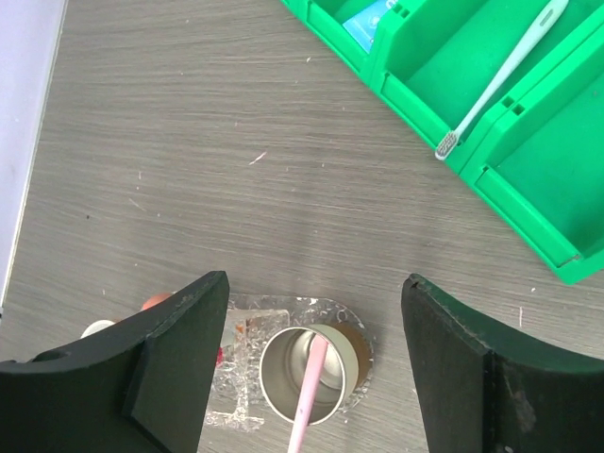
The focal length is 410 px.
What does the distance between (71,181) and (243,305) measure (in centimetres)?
35.9

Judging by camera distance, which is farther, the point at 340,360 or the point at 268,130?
the point at 268,130

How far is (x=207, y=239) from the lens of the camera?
1.617 feet

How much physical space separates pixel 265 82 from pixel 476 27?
0.231 meters

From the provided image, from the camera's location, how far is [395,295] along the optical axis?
0.382 m

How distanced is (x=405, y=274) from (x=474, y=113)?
15.3cm

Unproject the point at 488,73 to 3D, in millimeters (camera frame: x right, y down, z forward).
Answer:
(169, -139, 363)

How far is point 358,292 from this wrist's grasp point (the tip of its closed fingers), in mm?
260

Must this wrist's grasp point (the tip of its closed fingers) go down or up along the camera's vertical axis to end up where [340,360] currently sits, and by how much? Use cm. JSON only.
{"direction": "down", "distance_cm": 8.3}

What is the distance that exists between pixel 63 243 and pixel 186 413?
600mm

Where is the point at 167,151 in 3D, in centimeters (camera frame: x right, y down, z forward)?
(-17.4, -9.7, 53.8)

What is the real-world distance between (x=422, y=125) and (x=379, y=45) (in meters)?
0.077

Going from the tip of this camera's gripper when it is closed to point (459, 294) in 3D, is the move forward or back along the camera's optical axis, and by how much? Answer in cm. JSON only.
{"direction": "forward", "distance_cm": 20.8}

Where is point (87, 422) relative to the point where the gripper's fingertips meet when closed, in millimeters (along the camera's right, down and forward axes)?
(-36, 10, -87)

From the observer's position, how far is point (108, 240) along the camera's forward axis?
57.1cm

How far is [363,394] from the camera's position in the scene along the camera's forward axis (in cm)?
38.5

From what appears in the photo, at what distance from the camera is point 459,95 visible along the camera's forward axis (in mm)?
372

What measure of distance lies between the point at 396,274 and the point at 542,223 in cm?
13.5

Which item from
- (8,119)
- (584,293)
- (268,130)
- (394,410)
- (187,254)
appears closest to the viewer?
(584,293)

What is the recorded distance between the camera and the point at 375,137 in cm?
40.9

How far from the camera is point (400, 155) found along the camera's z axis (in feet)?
1.297

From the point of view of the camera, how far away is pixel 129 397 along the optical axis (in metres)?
0.076

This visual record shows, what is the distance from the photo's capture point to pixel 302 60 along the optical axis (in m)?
0.459

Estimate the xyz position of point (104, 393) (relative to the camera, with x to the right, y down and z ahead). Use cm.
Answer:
(-3.2, 2.7, 6.7)

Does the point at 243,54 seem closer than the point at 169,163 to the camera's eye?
Yes

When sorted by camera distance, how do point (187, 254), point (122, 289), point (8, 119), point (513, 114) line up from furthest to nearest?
point (8, 119), point (122, 289), point (187, 254), point (513, 114)
